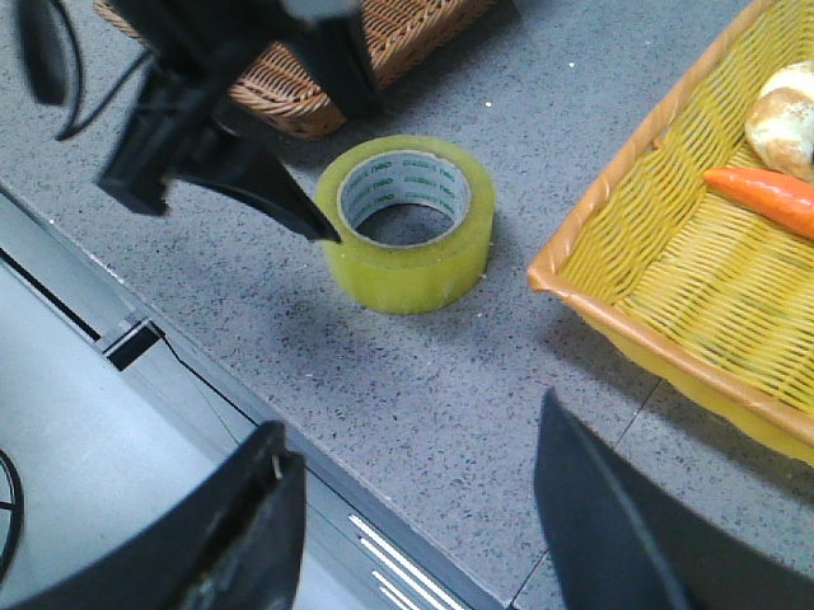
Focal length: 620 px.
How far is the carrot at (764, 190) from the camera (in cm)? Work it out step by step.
Real size ≈ 2.5 cm
Edge pixels: (756, 211), (772, 172)
Size in the image = √((772 − 756)² + (211 − 172)²) = 42 px
Distance from the camera = focal length × real size / size in the image = 620 × 2.5 / 42 = 36.9 cm
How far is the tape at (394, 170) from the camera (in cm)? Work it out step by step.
Real size ≈ 11.7 cm
Edge pixels: (405, 136), (405, 313)
Size in the image = 313 − 136 = 177 px
Distance from the camera = focal length × real size / size in the image = 620 × 11.7 / 177 = 41.0 cm
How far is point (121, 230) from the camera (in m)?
0.437
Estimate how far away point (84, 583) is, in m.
0.067
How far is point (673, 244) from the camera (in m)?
0.393
